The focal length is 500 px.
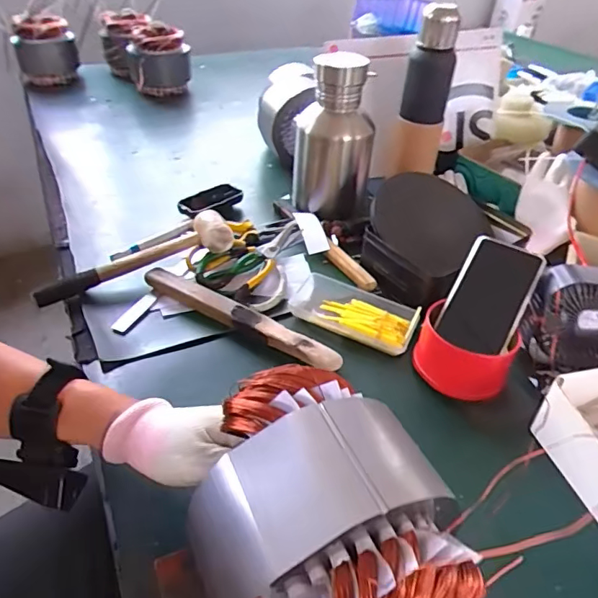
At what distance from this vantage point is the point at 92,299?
0.65 m

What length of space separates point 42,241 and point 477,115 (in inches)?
60.92

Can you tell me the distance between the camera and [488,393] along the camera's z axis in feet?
1.79

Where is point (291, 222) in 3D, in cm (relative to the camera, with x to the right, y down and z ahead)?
(-1.2, -11.8, 77.9)

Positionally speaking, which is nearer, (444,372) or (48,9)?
(444,372)

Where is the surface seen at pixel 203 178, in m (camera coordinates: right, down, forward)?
(-0.180, -0.227, 0.943)

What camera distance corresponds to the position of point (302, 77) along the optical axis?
3.045 ft

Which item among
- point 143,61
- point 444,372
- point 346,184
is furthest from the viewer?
point 143,61

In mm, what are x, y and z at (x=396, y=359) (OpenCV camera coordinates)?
(114, 71, 592)

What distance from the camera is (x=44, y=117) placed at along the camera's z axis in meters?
1.16

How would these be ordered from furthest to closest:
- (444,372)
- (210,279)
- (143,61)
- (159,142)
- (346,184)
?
(143,61) → (159,142) → (346,184) → (210,279) → (444,372)

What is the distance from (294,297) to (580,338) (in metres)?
0.34

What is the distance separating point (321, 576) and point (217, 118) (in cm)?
109.4

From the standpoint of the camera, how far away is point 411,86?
30.68 inches

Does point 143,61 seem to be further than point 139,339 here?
Yes

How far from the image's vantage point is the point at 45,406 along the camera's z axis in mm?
382

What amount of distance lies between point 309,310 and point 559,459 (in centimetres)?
31.1

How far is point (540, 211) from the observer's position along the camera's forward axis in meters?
0.77

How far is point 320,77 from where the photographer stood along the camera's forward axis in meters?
0.70

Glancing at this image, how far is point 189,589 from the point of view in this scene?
0.36 m

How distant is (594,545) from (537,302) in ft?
0.82

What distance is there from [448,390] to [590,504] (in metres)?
0.17
